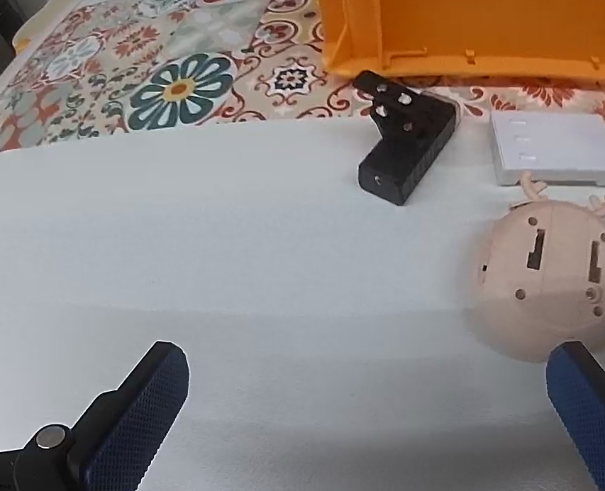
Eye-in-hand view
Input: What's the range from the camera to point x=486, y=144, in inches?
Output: 9.3 inches
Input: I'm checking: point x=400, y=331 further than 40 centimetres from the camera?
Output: no
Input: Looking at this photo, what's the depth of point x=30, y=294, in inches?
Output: 9.6 inches
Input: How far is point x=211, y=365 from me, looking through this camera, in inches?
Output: 7.8 inches
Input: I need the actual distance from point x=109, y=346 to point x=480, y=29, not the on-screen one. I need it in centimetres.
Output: 28.8 centimetres
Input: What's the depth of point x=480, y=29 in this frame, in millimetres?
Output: 236 millimetres
